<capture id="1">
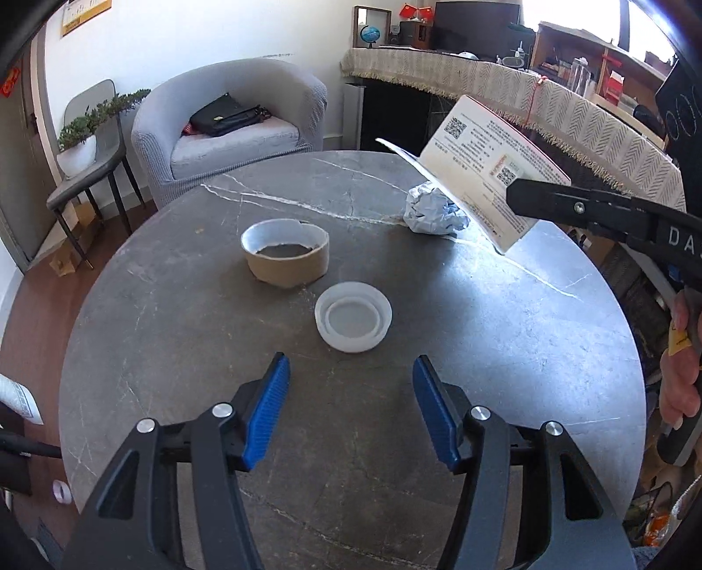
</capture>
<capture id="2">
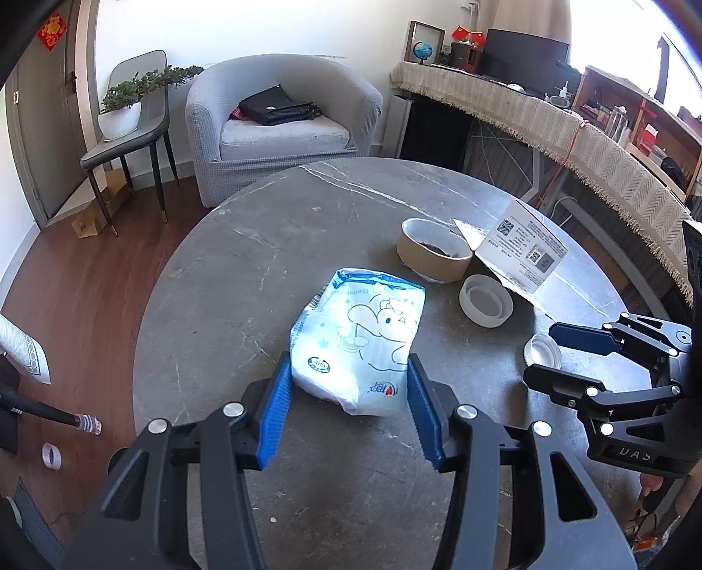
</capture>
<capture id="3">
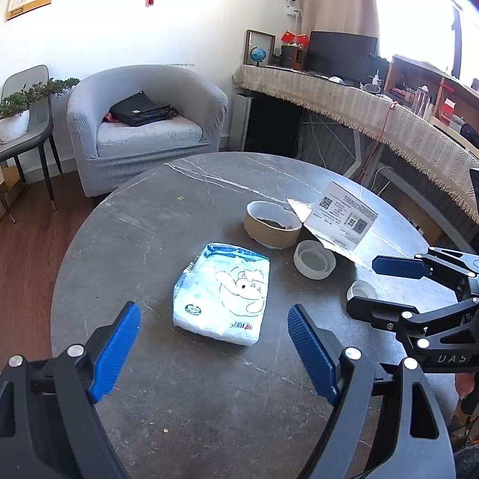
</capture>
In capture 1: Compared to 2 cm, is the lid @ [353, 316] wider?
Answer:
yes
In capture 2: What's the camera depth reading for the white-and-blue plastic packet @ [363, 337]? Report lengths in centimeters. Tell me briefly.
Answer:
About 12.7 cm from the camera.
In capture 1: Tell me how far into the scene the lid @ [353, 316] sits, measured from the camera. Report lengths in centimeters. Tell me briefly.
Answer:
That's 14.6 cm.
